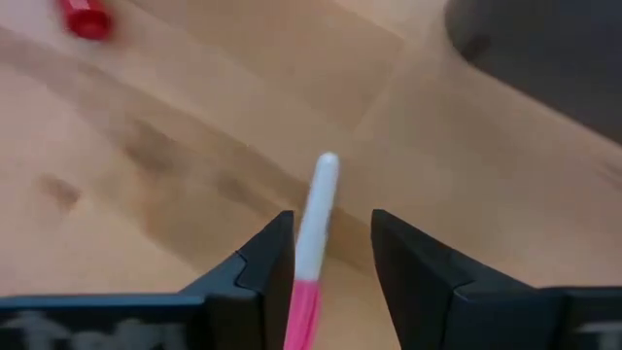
How big is the sideways gap from the hand to the pink-and-white marker at (316, 224), and which way?
left: 0.8cm
From the fingertips, how far forward (along the gripper axis) is the pink-and-white marker at (316, 224)?
2.0cm
